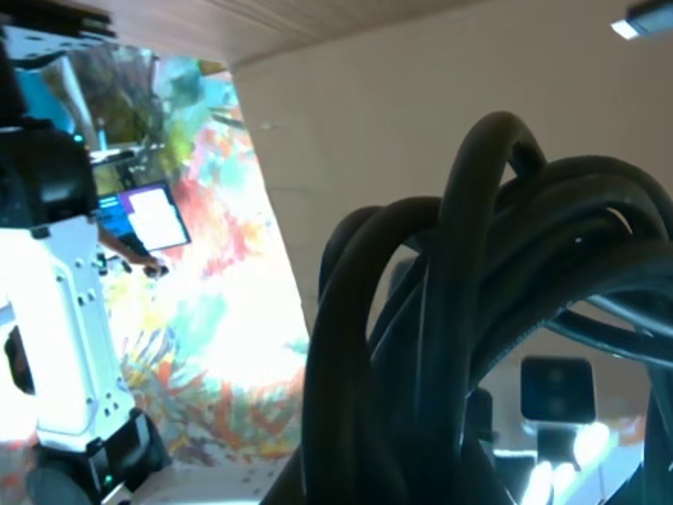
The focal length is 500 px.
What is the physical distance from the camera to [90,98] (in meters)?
2.286

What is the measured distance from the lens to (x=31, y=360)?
0.425 m

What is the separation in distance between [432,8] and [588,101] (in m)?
0.289

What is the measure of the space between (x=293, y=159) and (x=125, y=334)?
2213 mm

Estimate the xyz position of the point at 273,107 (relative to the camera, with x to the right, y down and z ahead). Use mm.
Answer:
(-104, -249, 869)

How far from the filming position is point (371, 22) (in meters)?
0.751

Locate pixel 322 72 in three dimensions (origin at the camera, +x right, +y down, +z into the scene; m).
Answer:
(-0.020, -0.299, 0.833)

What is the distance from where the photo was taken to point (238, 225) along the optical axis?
7.986 feet

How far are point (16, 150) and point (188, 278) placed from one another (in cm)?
226.9

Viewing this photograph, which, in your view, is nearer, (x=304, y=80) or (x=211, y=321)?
(x=304, y=80)

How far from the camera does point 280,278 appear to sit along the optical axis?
2.507 meters

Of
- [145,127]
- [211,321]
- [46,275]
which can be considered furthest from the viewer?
[211,321]

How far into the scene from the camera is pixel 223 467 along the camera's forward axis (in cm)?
45.5

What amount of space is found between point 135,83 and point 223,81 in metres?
0.385

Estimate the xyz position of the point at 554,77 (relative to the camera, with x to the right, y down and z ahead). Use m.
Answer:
(0.350, -0.281, 0.759)

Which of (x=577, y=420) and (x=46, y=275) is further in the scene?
(x=46, y=275)

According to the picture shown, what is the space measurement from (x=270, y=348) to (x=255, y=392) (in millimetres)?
309

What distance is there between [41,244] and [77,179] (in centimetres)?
5.9

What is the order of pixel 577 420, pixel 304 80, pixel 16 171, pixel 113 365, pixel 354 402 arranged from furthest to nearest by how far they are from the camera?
pixel 304 80, pixel 113 365, pixel 16 171, pixel 577 420, pixel 354 402

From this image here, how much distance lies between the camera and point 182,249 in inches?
99.06

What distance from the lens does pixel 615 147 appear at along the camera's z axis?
770mm

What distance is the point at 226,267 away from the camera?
2524 millimetres
